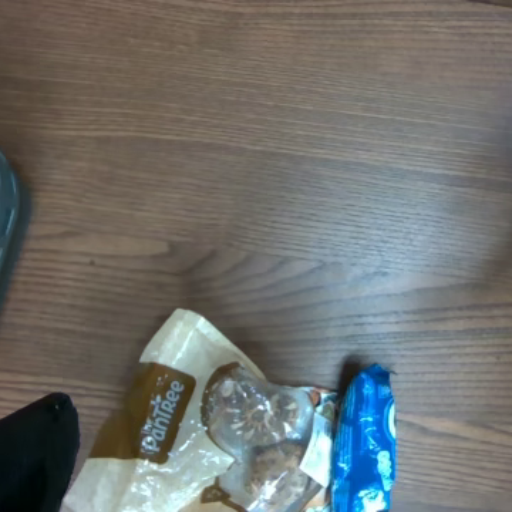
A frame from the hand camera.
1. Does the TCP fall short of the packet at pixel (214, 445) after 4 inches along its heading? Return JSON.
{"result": true}
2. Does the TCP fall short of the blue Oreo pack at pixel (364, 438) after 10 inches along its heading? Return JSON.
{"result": false}
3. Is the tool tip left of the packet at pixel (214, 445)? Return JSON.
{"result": false}
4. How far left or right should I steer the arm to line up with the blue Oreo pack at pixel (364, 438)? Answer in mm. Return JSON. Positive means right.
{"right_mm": 38}
